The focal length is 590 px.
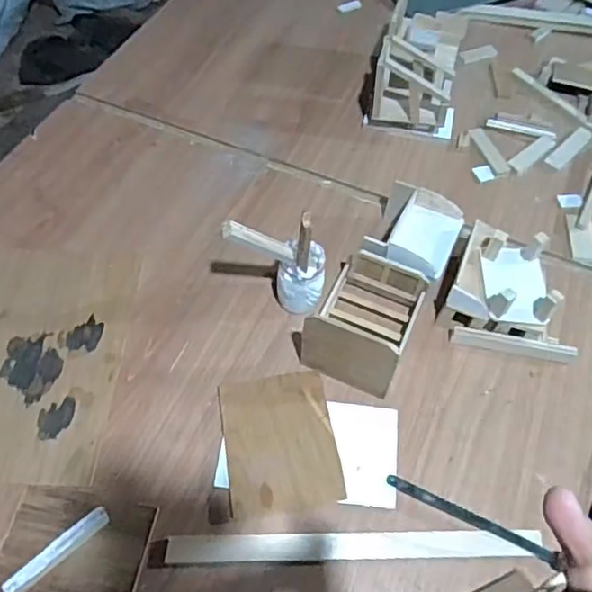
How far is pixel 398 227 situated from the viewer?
2.732ft

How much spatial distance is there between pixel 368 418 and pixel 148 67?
78.3cm

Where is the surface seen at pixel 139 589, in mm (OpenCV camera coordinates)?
(-167, 312, 627)

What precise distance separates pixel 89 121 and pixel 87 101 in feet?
0.162

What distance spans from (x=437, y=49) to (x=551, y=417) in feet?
2.118

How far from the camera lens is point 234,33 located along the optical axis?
1.170 meters

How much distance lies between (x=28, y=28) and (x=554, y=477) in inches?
98.91

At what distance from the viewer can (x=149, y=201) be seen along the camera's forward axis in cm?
94.2

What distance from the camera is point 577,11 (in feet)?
4.066

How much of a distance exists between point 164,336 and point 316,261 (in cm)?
23.0

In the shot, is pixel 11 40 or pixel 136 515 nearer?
pixel 136 515

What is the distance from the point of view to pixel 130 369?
0.766 m

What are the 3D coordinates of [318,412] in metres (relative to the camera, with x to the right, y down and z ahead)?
(0.029, 0.145, 0.735)

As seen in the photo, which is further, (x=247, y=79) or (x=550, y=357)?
(x=247, y=79)

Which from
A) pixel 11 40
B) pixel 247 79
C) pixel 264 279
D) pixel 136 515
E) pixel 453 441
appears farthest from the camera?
pixel 11 40

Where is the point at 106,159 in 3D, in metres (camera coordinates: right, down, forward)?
(-0.316, -0.227, 0.983)

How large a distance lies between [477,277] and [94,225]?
22.61 inches

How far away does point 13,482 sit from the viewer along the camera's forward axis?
2.227 feet

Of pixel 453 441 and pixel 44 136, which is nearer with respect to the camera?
pixel 453 441

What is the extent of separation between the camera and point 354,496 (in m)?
0.682

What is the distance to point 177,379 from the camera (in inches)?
30.21

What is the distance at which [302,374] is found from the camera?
76.2cm

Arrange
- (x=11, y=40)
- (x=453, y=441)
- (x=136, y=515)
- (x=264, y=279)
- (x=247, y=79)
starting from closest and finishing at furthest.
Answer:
(x=136, y=515), (x=453, y=441), (x=264, y=279), (x=247, y=79), (x=11, y=40)
